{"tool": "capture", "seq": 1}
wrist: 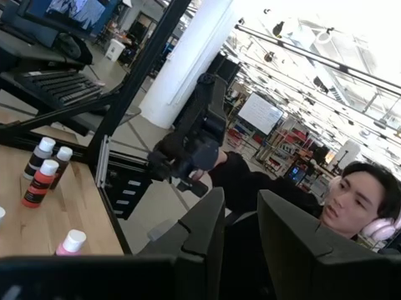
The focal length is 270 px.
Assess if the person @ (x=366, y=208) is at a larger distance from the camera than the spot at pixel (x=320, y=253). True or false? true
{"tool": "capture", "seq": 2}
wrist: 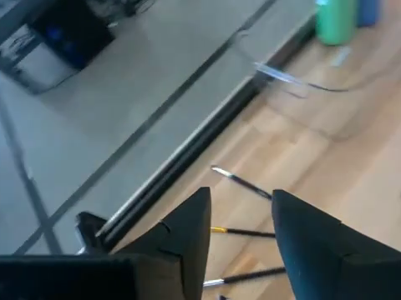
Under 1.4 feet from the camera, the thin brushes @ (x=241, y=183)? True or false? true
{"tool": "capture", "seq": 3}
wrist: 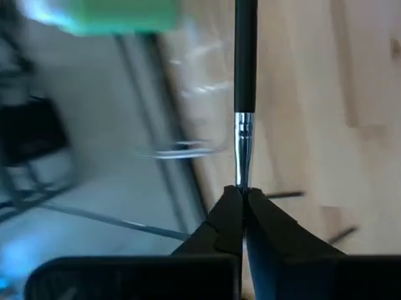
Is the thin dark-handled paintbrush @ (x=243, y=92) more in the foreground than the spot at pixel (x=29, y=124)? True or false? true
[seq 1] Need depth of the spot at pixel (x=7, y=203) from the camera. 1.4 feet
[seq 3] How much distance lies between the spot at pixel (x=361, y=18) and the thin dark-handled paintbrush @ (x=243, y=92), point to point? 0.7 feet
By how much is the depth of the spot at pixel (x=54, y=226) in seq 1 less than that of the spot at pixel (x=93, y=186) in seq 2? 4.0 feet
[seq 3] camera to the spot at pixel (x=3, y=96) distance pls 7.6 feet
